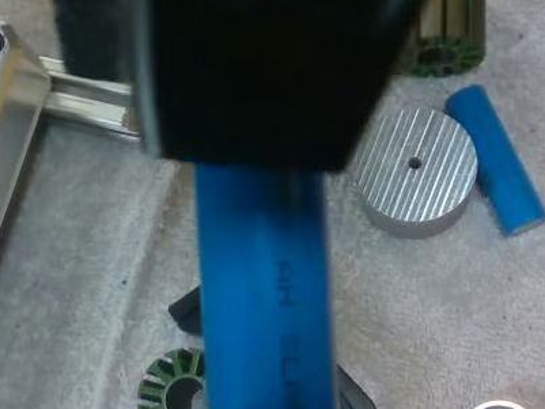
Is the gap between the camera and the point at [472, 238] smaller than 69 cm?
yep

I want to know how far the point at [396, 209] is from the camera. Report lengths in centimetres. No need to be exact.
33 cm

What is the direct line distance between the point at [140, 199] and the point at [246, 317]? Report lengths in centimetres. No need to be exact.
29 cm

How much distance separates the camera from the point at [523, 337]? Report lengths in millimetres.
330 mm

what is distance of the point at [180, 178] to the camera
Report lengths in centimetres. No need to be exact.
37 cm

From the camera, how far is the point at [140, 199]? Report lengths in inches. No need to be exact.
15 in

